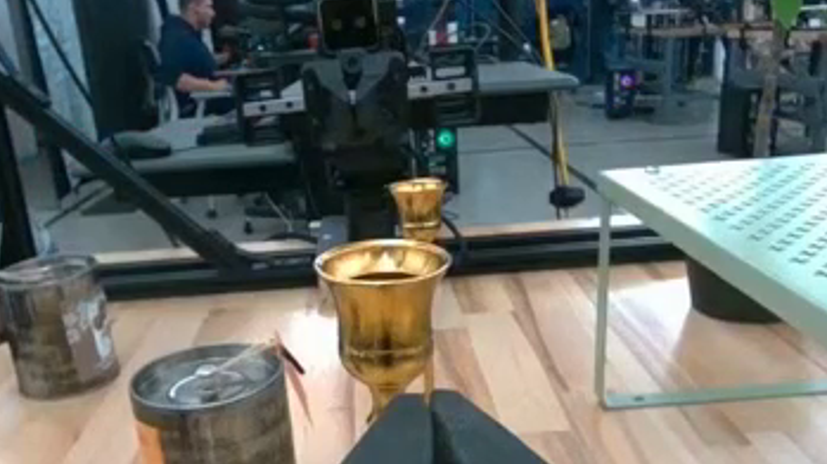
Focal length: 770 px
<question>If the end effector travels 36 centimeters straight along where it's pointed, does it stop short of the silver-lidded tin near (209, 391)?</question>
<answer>No</answer>
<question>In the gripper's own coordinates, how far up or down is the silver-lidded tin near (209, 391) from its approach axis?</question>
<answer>10.9 centimeters down</answer>
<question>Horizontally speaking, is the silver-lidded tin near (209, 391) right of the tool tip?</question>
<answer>No</answer>
